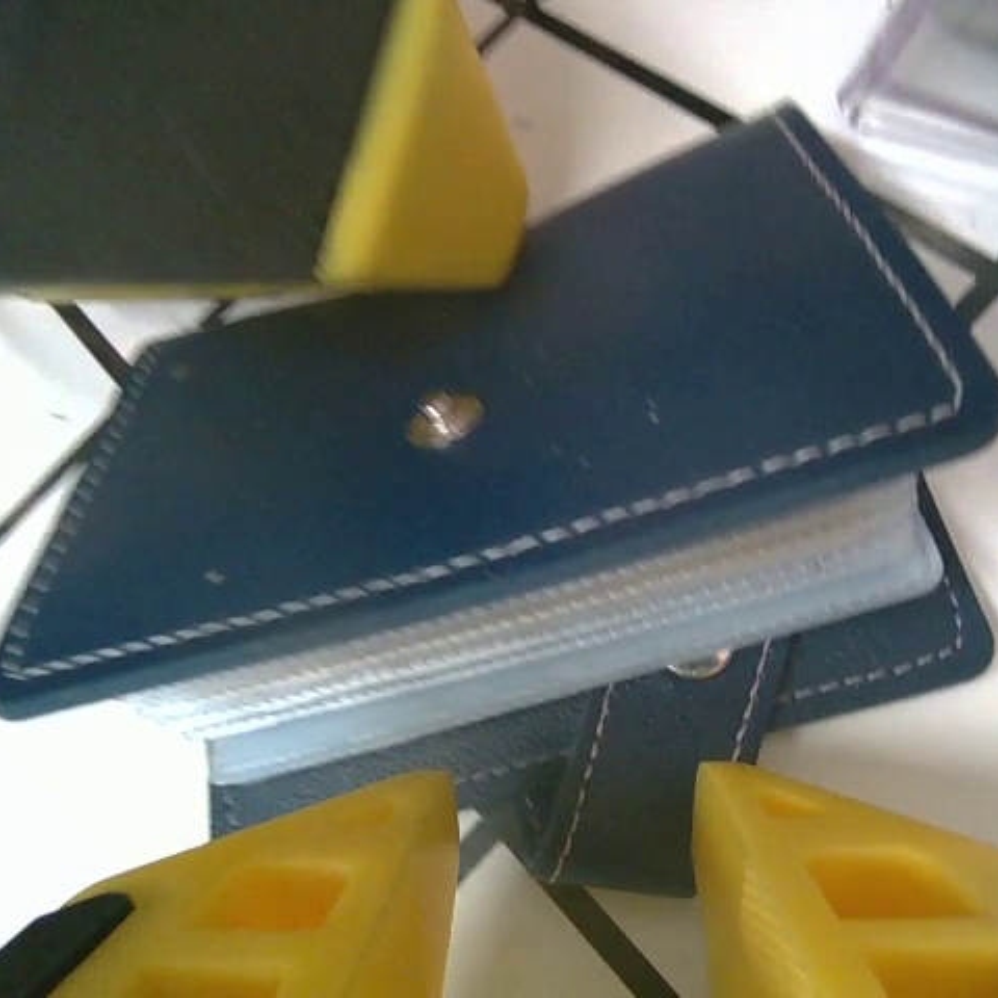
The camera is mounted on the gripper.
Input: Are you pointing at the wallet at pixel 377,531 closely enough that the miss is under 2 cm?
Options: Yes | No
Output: No
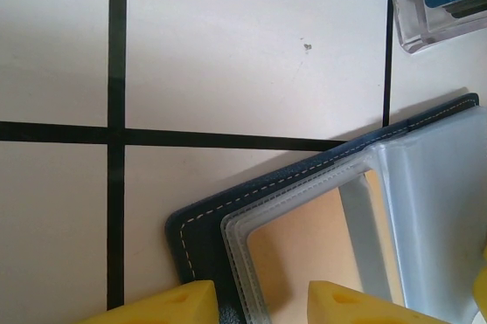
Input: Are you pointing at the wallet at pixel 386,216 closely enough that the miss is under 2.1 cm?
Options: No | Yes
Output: No
